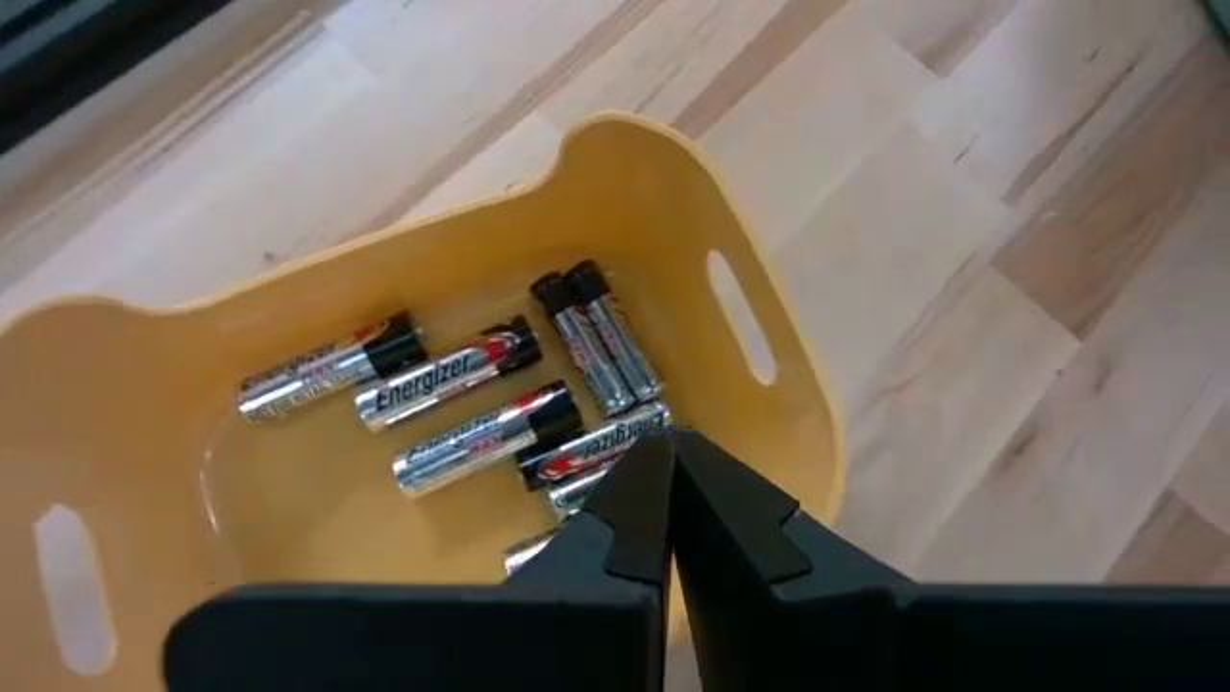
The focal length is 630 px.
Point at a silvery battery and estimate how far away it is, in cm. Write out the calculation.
Pixel: (541, 416)
Edges: (394, 477), (574, 403)
Size in the image = √((574 - 394)² + (477 - 403)²) = 195 px
Physical size ≈ 4.8 cm
Distance = focal length × physical size / size in the image = 630 × 4.8 / 195 = 15.5 cm
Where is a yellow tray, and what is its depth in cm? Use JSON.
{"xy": [220, 500], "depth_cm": 15.8}
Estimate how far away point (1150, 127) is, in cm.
21.5
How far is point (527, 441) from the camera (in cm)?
16.2
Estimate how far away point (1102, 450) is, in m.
0.185
